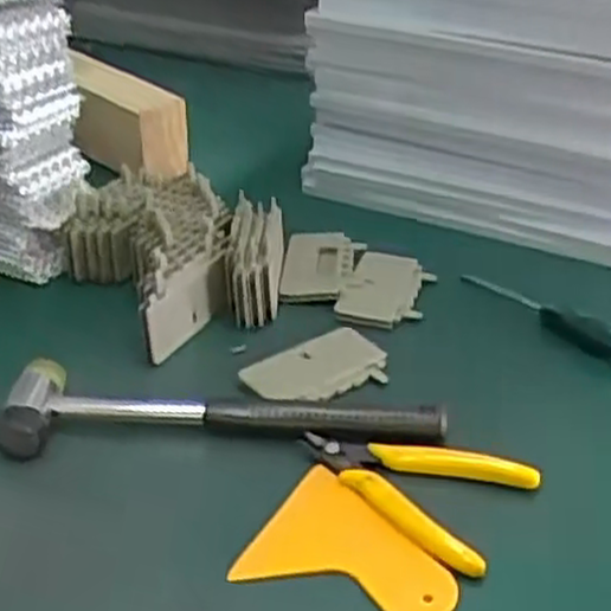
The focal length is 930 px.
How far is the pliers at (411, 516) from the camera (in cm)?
48.9
